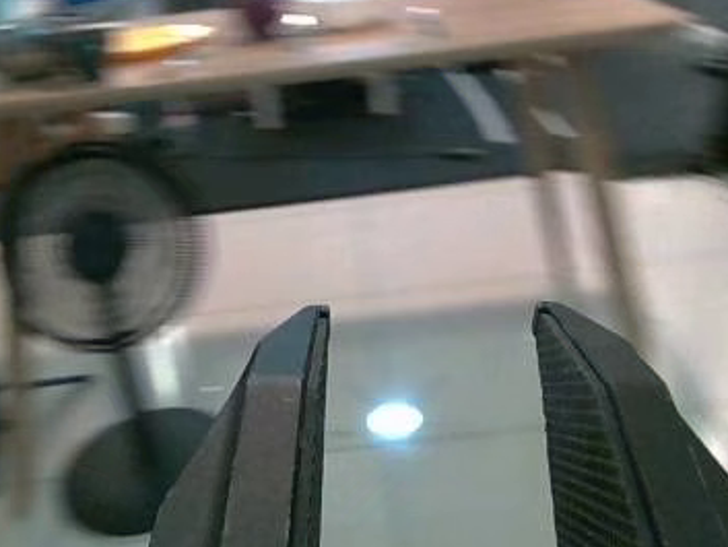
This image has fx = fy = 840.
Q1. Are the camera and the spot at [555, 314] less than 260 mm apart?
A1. yep

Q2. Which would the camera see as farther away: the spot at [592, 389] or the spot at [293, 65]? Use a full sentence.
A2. Checking the spot at [592, 389] against the spot at [293, 65], the farther from the camera turns out to be the spot at [293, 65].

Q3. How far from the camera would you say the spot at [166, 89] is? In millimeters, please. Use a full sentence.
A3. The distance from the camera to the spot at [166, 89] comes out to 1045 mm.

